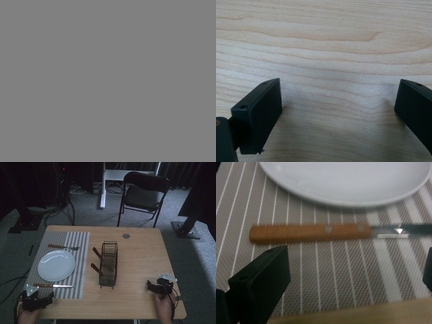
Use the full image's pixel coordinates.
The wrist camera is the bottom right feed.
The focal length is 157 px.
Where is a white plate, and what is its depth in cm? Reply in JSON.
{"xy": [348, 179], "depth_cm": 17.8}
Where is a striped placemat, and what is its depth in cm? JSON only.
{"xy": [341, 273], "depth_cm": 12.6}
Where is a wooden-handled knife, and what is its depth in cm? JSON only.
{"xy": [334, 232], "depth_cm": 13.1}
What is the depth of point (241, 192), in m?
0.160
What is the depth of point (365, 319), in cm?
11.1
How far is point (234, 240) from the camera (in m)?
0.133
